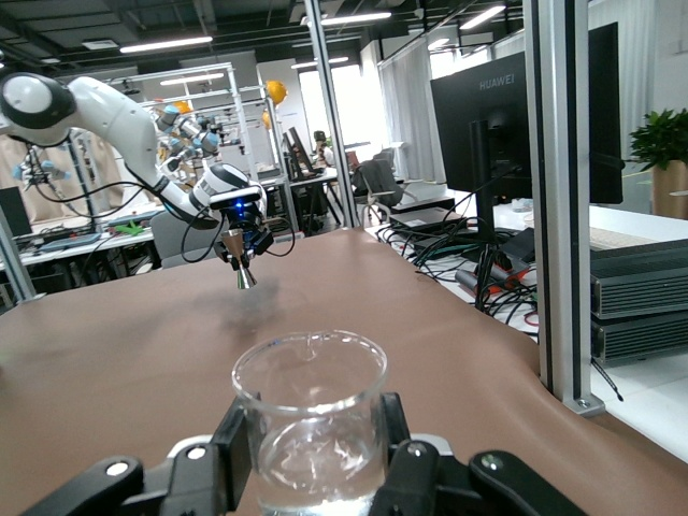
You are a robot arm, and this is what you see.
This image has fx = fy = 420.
Has the distant metal cup got more than 40 cm of space between it and the camera? Return JSON.
=> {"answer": true}
